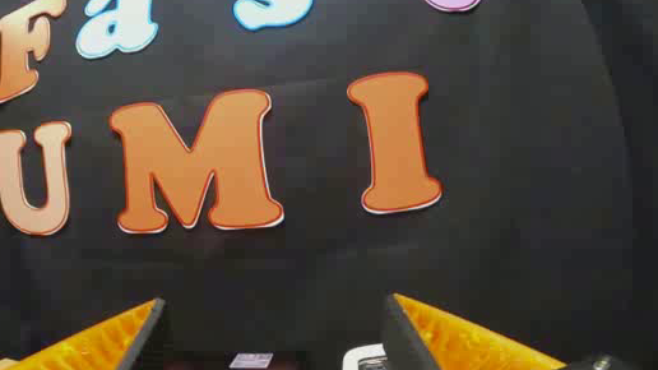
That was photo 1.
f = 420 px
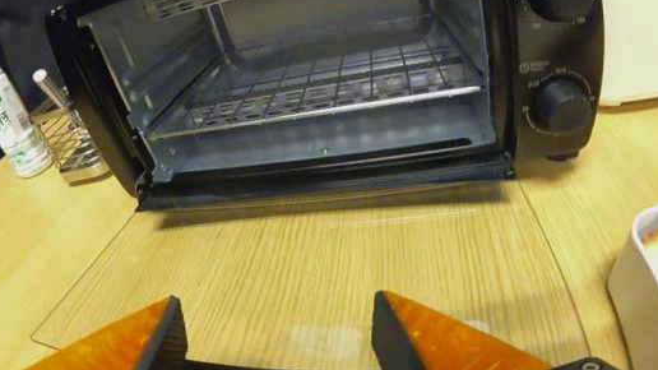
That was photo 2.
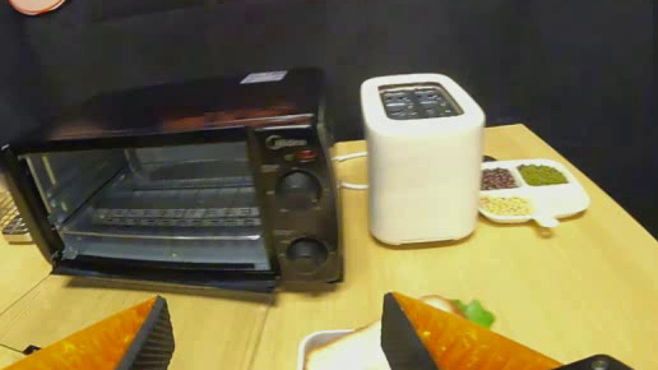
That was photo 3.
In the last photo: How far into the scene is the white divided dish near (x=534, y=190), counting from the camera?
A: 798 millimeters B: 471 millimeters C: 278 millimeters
B
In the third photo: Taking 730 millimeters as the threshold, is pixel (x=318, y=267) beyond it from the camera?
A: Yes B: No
B
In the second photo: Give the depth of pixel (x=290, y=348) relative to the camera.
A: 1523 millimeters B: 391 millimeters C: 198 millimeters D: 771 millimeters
C
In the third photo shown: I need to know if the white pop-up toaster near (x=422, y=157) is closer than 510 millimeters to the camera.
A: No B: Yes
B
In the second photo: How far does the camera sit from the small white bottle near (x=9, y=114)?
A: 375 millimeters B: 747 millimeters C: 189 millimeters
A
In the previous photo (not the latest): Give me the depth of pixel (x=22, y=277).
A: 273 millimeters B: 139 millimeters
A
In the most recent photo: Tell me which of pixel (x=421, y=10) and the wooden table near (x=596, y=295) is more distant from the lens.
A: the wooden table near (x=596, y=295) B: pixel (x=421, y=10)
B
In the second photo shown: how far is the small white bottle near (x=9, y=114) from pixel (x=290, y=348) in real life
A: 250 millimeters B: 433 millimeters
B
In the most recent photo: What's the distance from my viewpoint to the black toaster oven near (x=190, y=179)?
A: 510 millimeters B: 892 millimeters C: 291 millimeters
A
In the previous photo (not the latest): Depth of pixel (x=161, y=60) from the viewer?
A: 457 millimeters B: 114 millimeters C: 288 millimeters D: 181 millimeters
C
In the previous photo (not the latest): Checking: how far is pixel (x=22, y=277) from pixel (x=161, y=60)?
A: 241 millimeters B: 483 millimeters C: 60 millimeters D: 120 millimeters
A
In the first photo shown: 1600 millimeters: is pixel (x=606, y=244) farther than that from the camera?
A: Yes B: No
B
